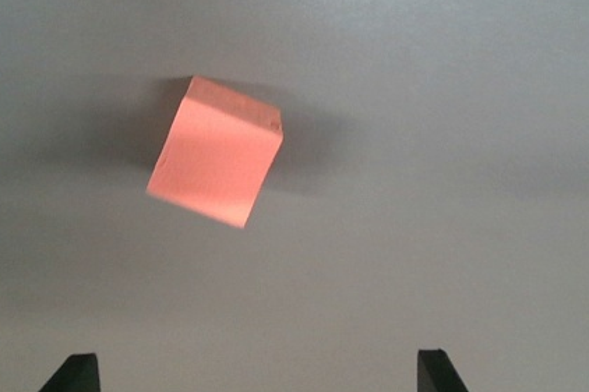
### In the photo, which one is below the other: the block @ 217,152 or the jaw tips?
the jaw tips

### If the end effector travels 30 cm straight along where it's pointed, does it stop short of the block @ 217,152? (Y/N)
N

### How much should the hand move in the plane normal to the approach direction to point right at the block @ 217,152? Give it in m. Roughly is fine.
0.03 m to the left / 0.05 m up

